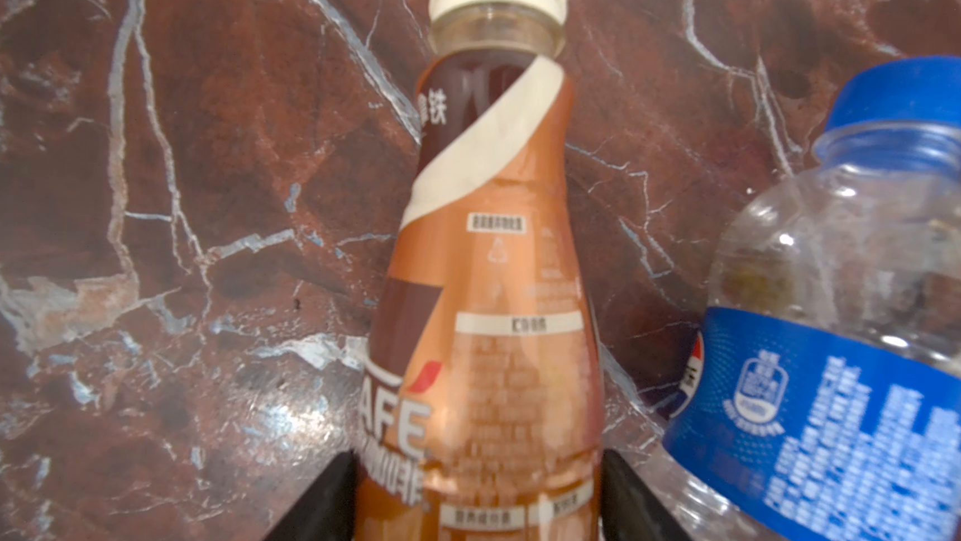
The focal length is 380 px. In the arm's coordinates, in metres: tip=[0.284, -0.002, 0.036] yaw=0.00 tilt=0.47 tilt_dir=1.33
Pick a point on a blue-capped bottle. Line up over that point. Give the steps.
Blue-capped bottle: at (848, 370)
Where the gripper would land: (473, 478)
Offset right in the picture ≈ 0.076 m
Offset up in the picture ≈ 0.029 m
Picture right, in the arm's axes = (cos(yaw), sin(yaw)) = (cos(0.00), sin(0.00)) = (1.000, 0.000)
Picture up, in the arm's axes = (-sin(yaw), cos(yaw)) = (0.000, 1.000)
Move = offset right · picture right + offset up · picture up = 0.076 · (1.000, 0.000) + 0.029 · (0.000, 1.000) = (0.076, 0.029) m
Goal = tip + move = (0.284, -0.002) + (0.076, 0.029) = (0.360, 0.027) m
Distance to move = √(0.076² + 0.029²) = 0.081 m
Already lined up (within 0.02 m)? 0.081 ≥ 0.02, so no
